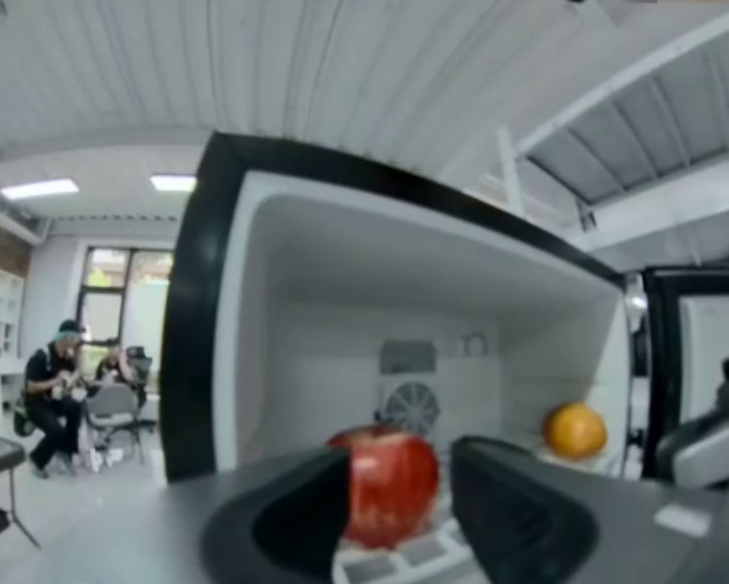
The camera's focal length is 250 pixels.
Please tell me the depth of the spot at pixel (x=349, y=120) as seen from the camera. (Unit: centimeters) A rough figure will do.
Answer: About 187 centimeters.
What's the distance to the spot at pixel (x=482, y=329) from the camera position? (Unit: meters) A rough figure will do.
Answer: About 0.38 meters.
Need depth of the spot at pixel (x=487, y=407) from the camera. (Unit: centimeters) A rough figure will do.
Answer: About 35 centimeters.
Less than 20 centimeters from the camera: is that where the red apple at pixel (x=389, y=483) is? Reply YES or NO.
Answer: YES.
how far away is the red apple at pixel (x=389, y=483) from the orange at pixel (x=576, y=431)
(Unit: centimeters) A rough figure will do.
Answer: About 21 centimeters.
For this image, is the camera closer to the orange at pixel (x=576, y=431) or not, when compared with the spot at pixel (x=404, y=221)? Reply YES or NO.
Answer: NO.
